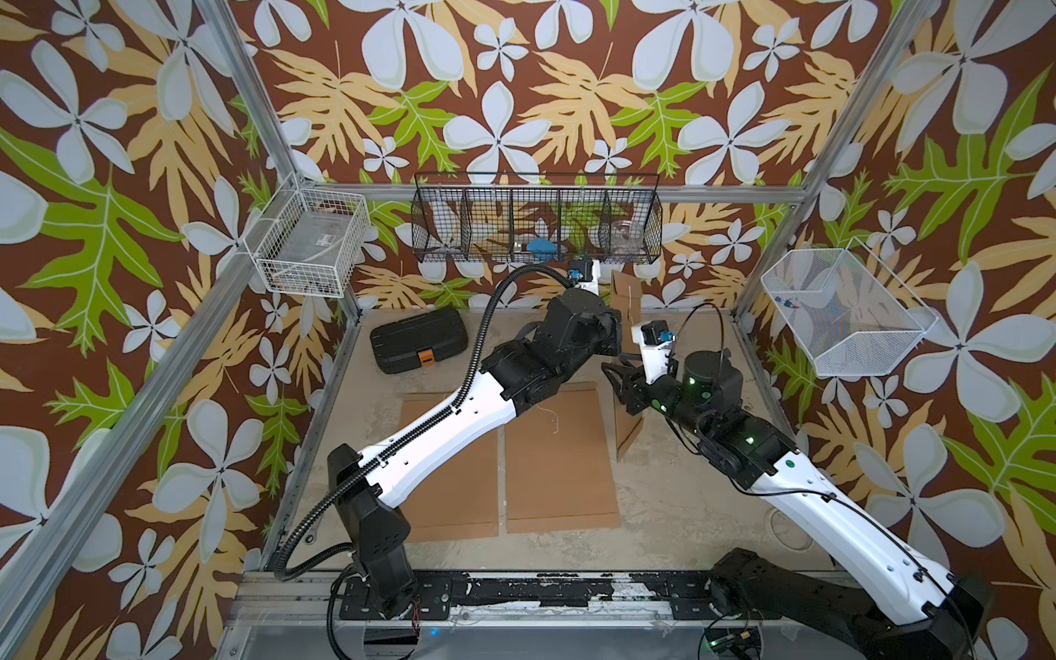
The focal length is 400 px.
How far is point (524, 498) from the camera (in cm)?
88.1
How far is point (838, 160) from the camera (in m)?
0.881
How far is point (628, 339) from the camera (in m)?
0.617
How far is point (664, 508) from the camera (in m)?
0.869
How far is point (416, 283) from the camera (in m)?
1.201
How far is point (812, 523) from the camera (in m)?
0.461
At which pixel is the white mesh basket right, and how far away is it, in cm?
(839, 302), 86.8 cm
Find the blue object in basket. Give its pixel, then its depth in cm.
(543, 250), 95.3 cm
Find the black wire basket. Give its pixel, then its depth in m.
(521, 219), 0.989 m
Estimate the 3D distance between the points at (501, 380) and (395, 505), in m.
0.182
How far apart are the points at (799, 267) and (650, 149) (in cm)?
49.4
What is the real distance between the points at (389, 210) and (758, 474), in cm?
95.1
